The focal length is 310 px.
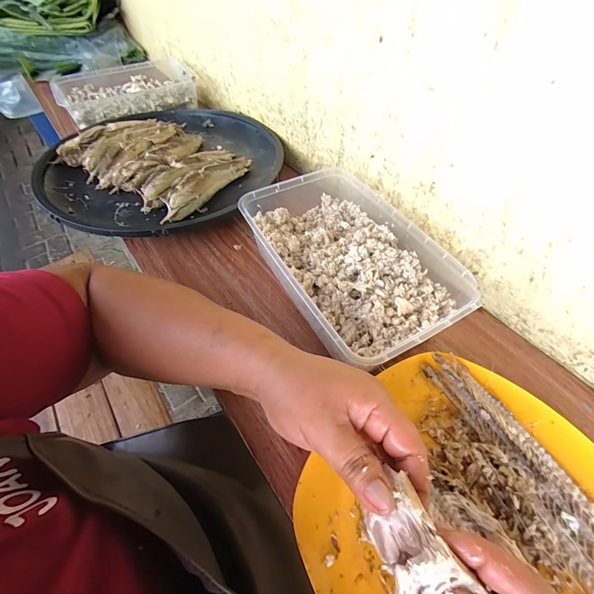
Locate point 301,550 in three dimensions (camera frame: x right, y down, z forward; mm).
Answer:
(3, 184, 224)

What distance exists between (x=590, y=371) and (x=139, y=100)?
808 millimetres

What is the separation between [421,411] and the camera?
0.294m

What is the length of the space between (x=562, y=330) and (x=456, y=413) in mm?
144

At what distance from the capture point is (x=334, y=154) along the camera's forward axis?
461 millimetres

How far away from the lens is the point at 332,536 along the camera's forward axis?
0.234 metres

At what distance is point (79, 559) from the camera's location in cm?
17.0

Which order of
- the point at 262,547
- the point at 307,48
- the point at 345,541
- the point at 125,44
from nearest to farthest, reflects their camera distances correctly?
the point at 345,541
the point at 262,547
the point at 307,48
the point at 125,44

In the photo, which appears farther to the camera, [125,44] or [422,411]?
[125,44]

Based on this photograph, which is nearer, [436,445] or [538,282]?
[436,445]

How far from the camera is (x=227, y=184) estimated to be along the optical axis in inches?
19.00

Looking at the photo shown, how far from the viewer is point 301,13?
0.392 m

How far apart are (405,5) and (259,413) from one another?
40.7 cm

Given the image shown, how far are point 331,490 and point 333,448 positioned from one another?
0.096m

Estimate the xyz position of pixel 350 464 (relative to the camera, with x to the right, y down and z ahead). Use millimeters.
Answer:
(31, 99, 182)

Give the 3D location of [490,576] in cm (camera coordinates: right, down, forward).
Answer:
(9.5, 13.7, 15.2)

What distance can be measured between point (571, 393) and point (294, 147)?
1.656 ft

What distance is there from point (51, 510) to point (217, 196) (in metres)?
0.398

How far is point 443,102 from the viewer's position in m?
0.302

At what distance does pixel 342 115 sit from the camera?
0.415 metres

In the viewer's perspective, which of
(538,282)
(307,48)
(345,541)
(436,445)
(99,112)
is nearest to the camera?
(345,541)

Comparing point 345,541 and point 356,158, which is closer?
point 345,541

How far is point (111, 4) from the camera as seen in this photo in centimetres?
80.2
